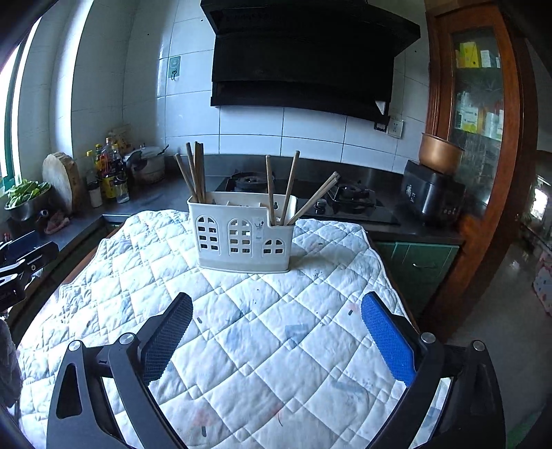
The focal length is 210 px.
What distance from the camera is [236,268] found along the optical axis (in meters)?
0.418

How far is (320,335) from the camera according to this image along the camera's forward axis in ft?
0.984

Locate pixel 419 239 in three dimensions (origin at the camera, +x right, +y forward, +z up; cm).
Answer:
(55.7, 68.3, -1.7)

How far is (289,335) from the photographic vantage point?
0.980 feet

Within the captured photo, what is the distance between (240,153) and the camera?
3.489ft

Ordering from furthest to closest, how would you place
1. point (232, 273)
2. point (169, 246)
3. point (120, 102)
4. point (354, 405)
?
1. point (120, 102)
2. point (169, 246)
3. point (232, 273)
4. point (354, 405)

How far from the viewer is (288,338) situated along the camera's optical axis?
297 mm

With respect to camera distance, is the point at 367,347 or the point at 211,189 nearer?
the point at 367,347

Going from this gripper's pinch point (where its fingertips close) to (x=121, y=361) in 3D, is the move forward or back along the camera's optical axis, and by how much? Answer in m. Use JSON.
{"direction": "back", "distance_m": 0.080}

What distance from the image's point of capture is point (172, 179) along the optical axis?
102.4 centimetres

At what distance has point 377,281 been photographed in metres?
0.412

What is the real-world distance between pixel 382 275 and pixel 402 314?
0.376 feet

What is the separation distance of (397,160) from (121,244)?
1.342 m

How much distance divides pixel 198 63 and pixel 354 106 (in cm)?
83.7

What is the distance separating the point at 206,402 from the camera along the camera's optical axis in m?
0.193

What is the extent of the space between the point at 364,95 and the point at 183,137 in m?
0.975

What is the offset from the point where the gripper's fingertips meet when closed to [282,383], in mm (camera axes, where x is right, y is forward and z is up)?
(9, 101, -157)

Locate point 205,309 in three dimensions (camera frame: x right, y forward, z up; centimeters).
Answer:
(-11.6, 32.7, -12.4)

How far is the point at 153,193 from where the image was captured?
844mm

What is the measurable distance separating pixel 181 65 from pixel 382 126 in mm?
1150

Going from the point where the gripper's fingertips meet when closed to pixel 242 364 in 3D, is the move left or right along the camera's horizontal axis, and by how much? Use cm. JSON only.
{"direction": "left", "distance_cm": 4.6}

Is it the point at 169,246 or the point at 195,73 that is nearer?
the point at 169,246

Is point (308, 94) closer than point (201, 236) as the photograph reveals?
No

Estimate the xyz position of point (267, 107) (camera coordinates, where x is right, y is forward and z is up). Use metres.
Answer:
(-0.038, 0.937, 0.642)

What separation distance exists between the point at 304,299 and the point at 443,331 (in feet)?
3.414

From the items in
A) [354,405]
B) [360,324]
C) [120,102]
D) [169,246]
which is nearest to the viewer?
[354,405]

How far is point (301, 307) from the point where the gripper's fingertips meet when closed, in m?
0.242
